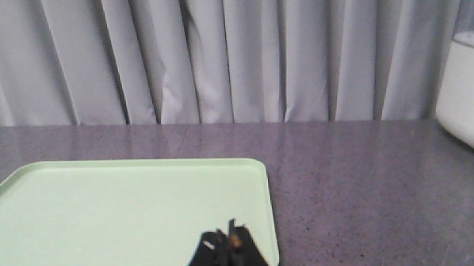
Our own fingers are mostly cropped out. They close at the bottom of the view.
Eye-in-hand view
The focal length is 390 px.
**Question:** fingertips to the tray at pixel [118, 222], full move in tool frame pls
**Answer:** Left: 0.127m, down: 0.174m and forward: 0.317m.

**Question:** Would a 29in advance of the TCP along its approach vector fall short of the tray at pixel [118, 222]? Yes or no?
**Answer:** No.

